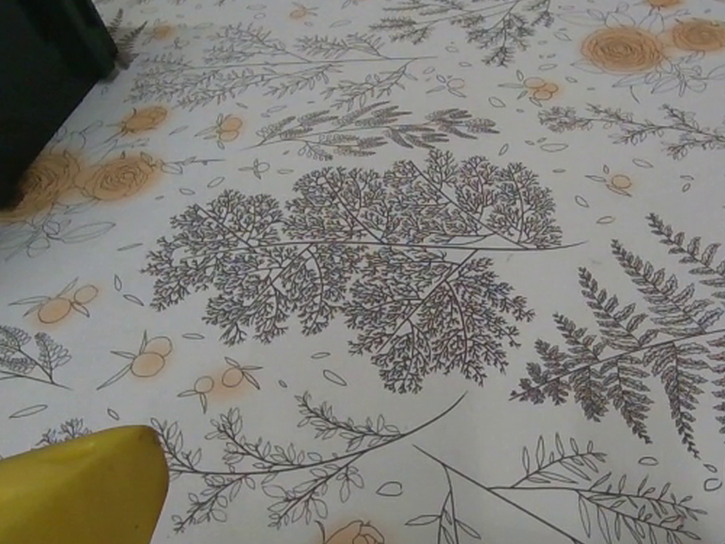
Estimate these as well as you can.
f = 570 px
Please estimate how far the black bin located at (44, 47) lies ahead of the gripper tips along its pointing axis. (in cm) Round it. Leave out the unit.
20

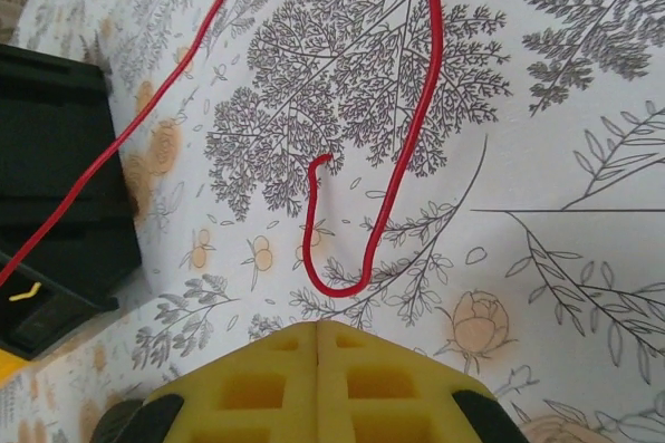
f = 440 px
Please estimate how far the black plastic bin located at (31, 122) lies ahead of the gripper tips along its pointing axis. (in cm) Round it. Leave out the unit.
17

